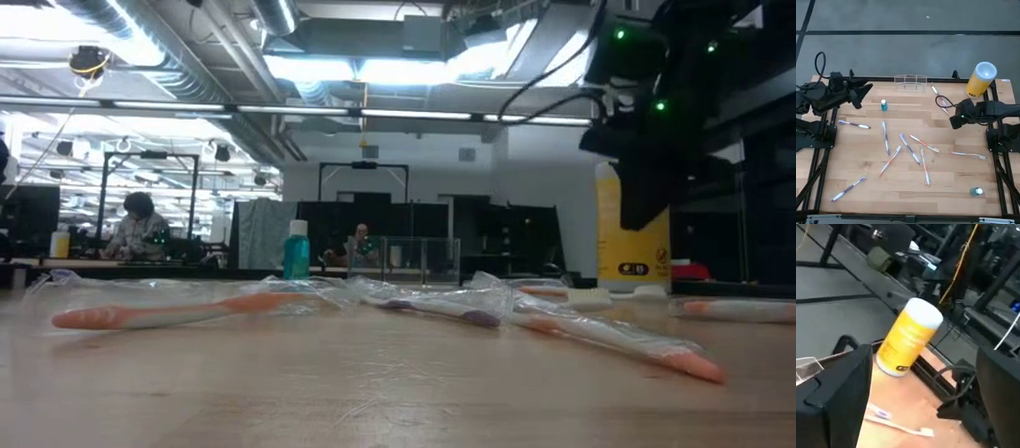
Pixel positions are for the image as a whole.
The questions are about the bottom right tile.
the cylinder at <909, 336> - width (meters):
0.104
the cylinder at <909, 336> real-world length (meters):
0.232
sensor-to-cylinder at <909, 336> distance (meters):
0.693
